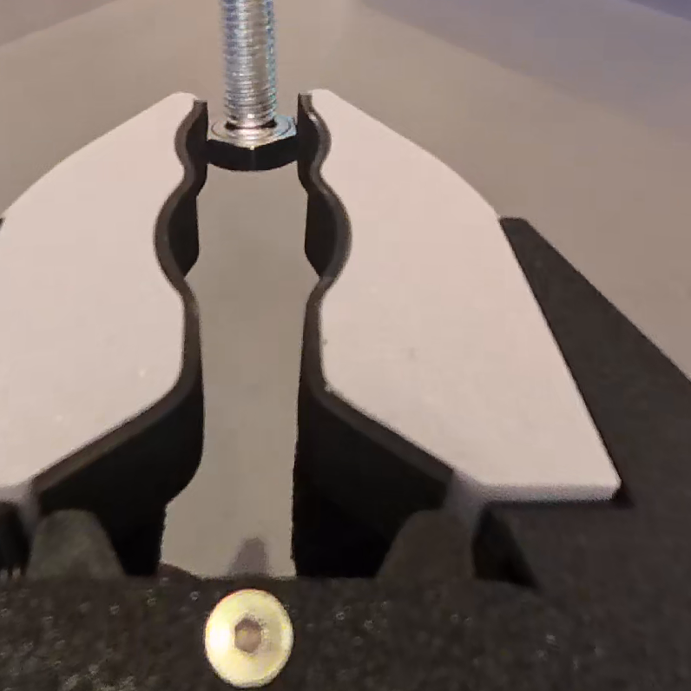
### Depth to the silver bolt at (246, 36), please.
approximately 108 millimeters

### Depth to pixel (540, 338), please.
approximately 83 millimeters

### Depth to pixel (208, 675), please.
approximately 54 millimeters

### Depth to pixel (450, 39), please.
approximately 320 millimeters

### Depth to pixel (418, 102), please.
approximately 292 millimeters

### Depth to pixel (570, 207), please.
approximately 255 millimeters

